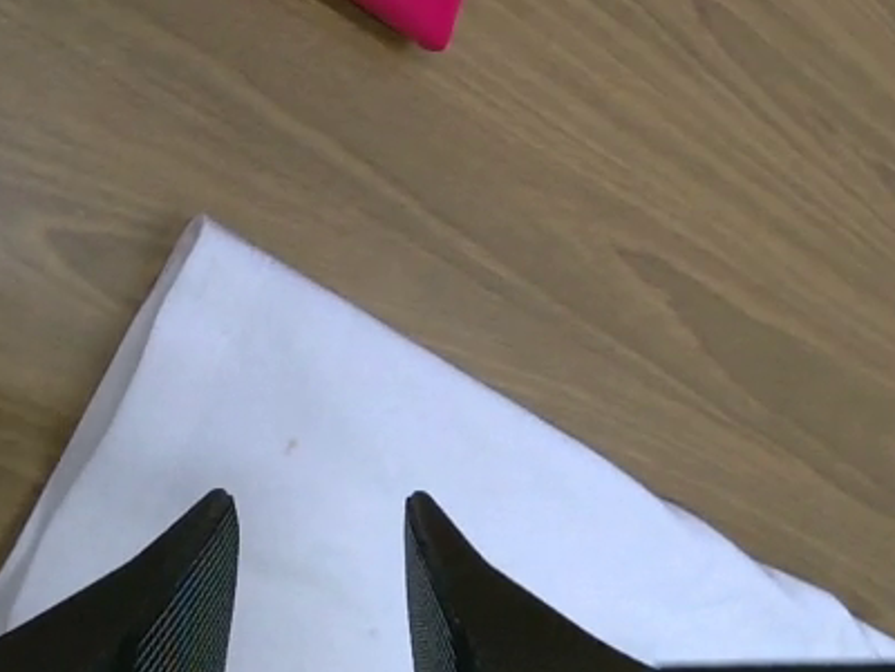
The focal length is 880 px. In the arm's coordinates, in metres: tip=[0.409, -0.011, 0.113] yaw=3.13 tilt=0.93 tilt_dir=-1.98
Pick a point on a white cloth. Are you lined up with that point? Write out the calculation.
White cloth: at (249, 384)
Where the gripper would land if lowered straight down: (173, 460)
Gap right in the image ~ 0.021 m
Gap up in the image ~ 0.020 m
Image right, in the arm's axes = (cos(yaw), sin(yaw)) = (cos(3.13), sin(3.13)) = (-1.000, 0.012)
Image up, in the arm's axes = (-sin(yaw), cos(yaw)) = (-0.012, -1.000)
Move = gap right * image right + gap up * image up = 0.021 * (-1.000, 0.012) + 0.020 * (-0.012, -1.000) = (-0.021, -0.020) m
Target = tip + move = (0.409, -0.011) + (-0.021, -0.020) = (0.388, -0.031) m
Length of the move = sqrt((-0.021)**2 + (-0.020)**2) = 0.029 m
Lined up (within 0.02 m)? 0.029 >= 0.02, so no
